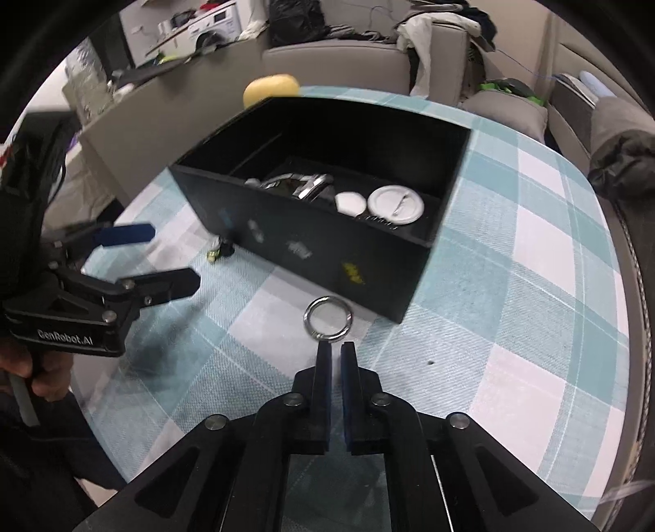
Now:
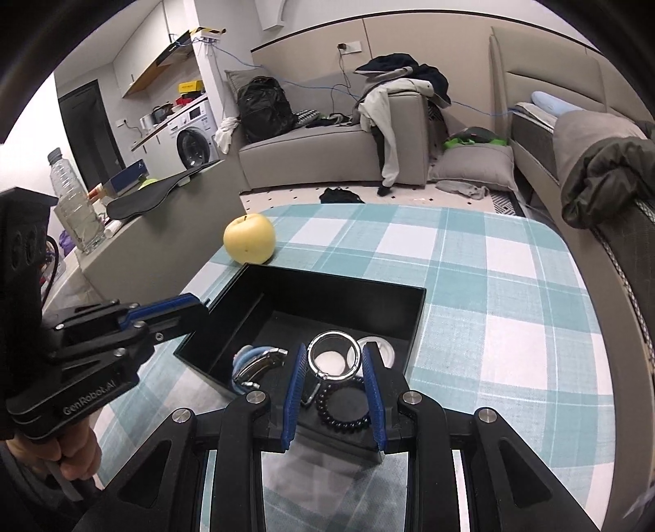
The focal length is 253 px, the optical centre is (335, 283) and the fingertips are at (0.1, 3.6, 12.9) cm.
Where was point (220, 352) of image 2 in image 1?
[233, 168]
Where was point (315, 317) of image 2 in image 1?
[334, 162]
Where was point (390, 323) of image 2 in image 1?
[420, 175]
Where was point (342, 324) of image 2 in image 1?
[365, 172]
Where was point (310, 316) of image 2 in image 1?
[328, 161]
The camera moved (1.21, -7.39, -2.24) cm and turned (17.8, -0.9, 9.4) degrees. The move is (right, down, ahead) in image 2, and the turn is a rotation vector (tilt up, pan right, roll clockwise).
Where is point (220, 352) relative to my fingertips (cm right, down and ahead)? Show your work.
In image 1: (233, 168)
Lens distortion: too large to triangulate
Estimated depth ≈ 21.6 cm
Right of the camera ≈ -10.9 cm
Down from the camera ≈ 6.6 cm
From the fingertips = (right, down, depth) − fingertips = (-10.9, 6.6, 21.6) − (0.1, 3.6, 12.9) = (-11.0, 3.0, 8.7) cm
Between the fingers? no
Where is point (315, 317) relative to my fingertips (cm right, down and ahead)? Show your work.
In image 1: (334, 162)
Lens distortion: too large to triangulate
Estimated depth ≈ 25.5 cm
Right of the camera = (x − centre x) × depth ÷ focal length = (315 − 335) × 25.5 ÷ 253 = -2.0 cm
Down from the camera = (y − centre y) × depth ÷ focal length = (317 − 283) × 25.5 ÷ 253 = 3.4 cm
From the fingertips = (right, down, depth) − fingertips = (-2.0, 3.4, 25.5) − (0.1, 3.6, 12.9) = (-2.1, -0.2, 12.6) cm
Between the fingers? no
